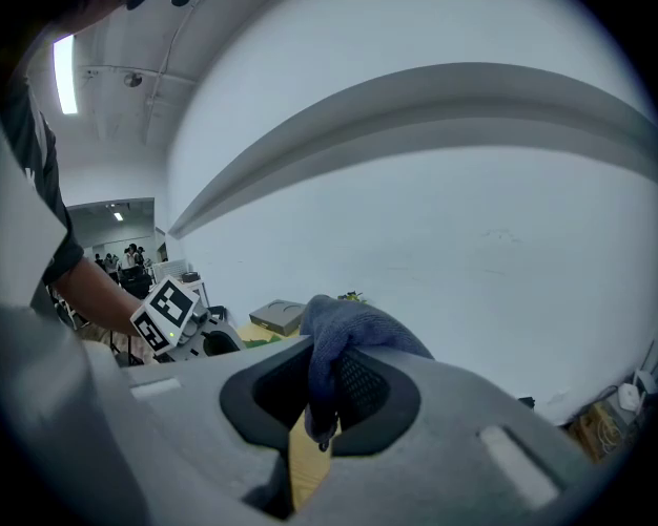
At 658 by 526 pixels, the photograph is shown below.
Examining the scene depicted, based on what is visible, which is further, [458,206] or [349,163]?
[349,163]

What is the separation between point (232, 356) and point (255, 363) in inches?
0.57

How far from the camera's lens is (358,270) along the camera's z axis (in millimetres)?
559

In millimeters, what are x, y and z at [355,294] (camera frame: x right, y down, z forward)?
(93, 110, 541)

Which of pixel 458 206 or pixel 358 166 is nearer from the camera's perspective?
pixel 458 206

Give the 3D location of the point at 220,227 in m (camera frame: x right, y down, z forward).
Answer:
(-0.824, -0.267, 1.047)

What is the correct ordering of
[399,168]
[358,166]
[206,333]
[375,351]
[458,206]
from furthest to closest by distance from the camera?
[358,166]
[399,168]
[458,206]
[206,333]
[375,351]

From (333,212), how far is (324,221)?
0.051m

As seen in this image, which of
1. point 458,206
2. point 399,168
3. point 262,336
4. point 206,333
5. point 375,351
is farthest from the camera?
point 262,336

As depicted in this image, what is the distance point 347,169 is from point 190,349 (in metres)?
0.616

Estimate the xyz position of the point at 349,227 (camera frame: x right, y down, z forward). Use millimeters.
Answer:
(72, -125, 542)

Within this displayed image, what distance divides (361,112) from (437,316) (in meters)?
0.705

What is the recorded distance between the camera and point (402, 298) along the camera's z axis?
0.500 m

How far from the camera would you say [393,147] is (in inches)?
15.97

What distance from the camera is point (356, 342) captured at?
88 mm

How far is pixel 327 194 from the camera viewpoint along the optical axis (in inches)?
21.92

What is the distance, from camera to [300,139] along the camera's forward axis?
51.7 centimetres

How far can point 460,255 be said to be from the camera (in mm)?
383

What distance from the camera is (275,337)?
583 mm

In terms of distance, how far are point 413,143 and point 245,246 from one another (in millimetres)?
964

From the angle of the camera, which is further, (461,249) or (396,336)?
(461,249)

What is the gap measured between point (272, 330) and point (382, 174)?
2.329 ft

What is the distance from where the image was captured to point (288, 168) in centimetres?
62.1
